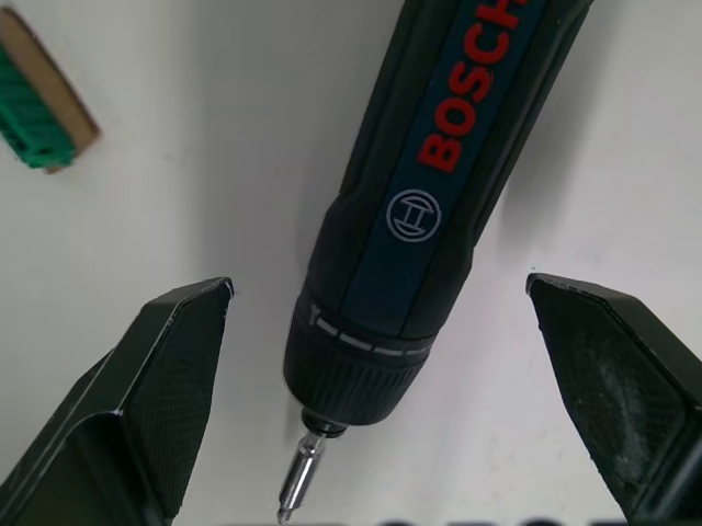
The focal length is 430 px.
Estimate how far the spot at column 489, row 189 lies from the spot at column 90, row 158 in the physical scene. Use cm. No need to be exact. In the real scene, the spot at column 90, row 158 and the spot at column 489, row 189 are separated by 13 cm, point to point.
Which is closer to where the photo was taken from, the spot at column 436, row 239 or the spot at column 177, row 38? Out of the spot at column 436, row 239 and the spot at column 177, row 38, closest to the camera is the spot at column 436, row 239.
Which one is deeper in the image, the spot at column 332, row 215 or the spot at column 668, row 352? Between the spot at column 668, row 352 and the spot at column 332, row 215, the object deeper in the scene is the spot at column 332, row 215.
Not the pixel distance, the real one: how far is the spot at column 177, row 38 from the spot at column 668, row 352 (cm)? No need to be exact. Straight-line distance, the spot at column 177, row 38 to the spot at column 668, row 352: 14 cm.
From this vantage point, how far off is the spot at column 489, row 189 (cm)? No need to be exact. The camera depth at the spot at column 489, row 189 is 10 cm.
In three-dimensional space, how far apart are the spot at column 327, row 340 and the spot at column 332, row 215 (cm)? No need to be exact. Measured in 3D, the distance from the spot at column 327, row 340 to the spot at column 332, row 215 is 3 cm.
